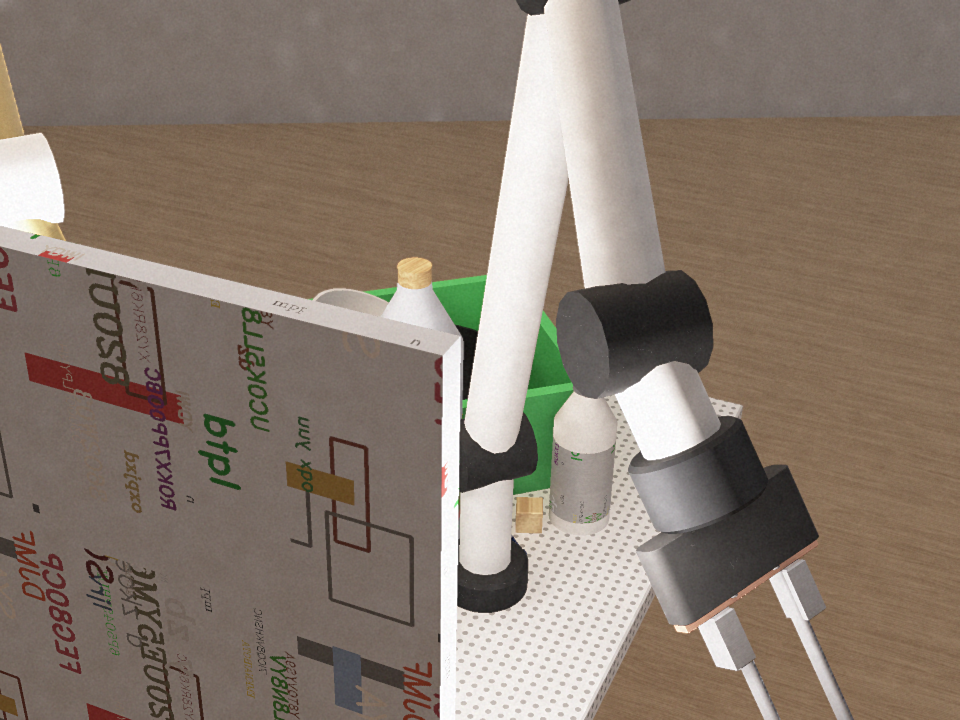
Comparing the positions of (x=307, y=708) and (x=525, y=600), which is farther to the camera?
(x=525, y=600)

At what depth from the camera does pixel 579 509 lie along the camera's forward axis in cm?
138.0

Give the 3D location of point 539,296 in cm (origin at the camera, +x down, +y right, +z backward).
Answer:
(-5.0, 4.7, -109.9)

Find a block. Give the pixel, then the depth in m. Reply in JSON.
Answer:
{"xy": [529, 515], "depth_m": 1.386}

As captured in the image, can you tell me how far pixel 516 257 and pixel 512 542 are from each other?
14.52 inches

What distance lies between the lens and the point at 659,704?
7.638 ft

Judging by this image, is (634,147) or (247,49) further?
(247,49)

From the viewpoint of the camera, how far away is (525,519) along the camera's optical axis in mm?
1389

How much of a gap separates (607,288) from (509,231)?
0.274m

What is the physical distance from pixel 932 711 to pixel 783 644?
0.889ft

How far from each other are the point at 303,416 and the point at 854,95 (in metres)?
4.213

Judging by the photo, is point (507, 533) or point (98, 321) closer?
point (98, 321)

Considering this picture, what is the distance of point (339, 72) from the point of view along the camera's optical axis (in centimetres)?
441.7

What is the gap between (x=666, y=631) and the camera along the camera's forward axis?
2.481 m

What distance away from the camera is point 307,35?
14.259ft

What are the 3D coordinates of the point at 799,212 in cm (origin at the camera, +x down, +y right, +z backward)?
(-42.4, 91.9, -399.2)

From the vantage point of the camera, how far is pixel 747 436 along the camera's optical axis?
2.634 feet

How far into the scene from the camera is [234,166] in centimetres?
418.9
